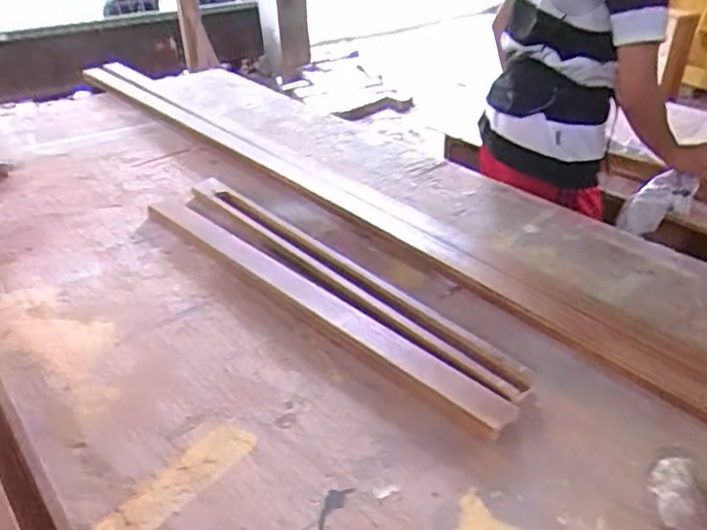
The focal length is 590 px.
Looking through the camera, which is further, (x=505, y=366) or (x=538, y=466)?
(x=505, y=366)

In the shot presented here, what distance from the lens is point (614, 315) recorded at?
1006mm

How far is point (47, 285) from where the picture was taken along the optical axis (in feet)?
3.626

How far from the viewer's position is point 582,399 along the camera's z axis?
0.861 metres

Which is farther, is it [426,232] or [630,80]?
[630,80]

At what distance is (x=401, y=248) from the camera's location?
1177 millimetres

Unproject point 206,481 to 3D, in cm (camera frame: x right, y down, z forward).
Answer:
(-18.8, 27.7, 76.6)

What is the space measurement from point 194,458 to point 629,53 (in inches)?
48.04

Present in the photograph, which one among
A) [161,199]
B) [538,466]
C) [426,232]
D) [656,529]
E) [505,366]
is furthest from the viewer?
[161,199]

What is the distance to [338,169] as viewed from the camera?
1639 mm

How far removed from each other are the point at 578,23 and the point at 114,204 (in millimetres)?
1101

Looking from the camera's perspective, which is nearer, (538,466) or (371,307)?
(538,466)

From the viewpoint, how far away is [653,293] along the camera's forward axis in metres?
1.059

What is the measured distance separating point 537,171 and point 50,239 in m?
1.175

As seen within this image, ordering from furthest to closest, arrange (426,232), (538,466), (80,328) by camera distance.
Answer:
(426,232) → (80,328) → (538,466)

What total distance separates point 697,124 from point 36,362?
2.181 meters

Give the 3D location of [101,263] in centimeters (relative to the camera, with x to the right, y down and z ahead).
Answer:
(-48.8, -0.2, 115.5)

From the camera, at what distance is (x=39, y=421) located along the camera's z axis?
858mm

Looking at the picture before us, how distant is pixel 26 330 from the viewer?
39.73 inches

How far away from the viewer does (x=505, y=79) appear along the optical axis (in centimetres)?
145.5

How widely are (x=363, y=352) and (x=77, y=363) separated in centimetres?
44.7

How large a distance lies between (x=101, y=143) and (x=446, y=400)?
1193 millimetres

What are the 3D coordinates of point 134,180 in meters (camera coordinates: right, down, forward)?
(-0.547, -0.210, 1.487)
